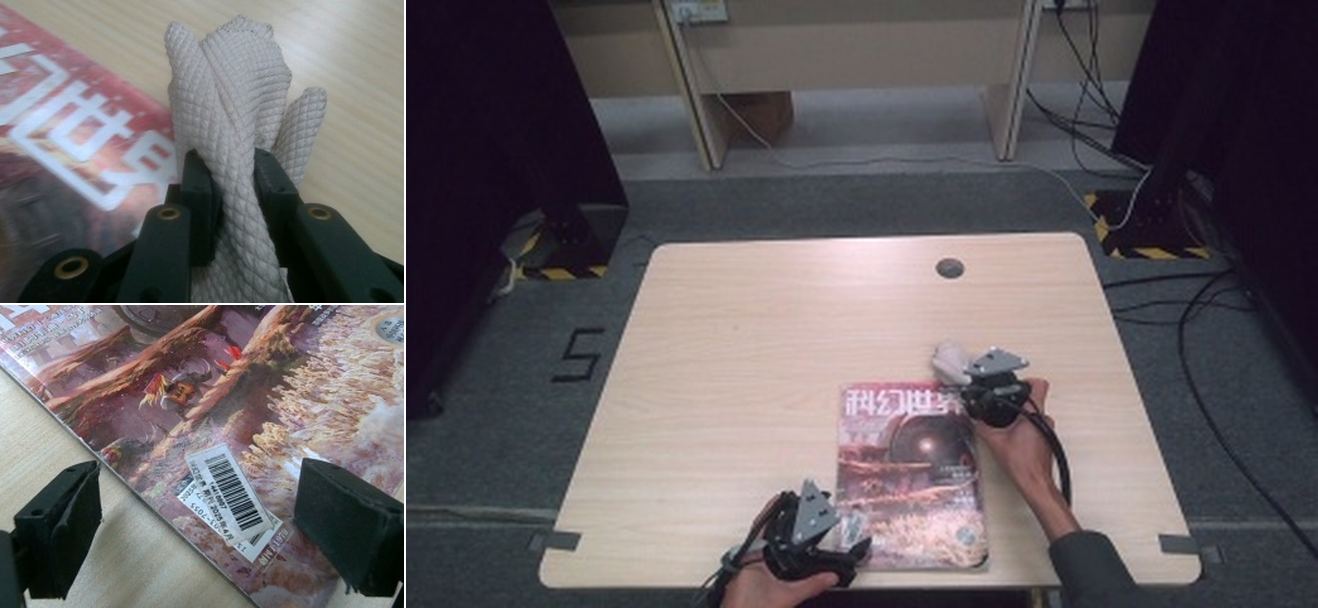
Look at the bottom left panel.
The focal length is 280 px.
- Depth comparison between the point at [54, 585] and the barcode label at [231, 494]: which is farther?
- The barcode label at [231, 494].
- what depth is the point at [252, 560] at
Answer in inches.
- 4.0 inches.
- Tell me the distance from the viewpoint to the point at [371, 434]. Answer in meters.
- 0.131 meters.
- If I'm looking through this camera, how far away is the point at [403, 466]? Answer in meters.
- 0.126 meters.
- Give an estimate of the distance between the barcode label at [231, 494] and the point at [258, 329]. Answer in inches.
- 4.1 inches.
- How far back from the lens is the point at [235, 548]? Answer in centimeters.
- 10.2 centimeters.
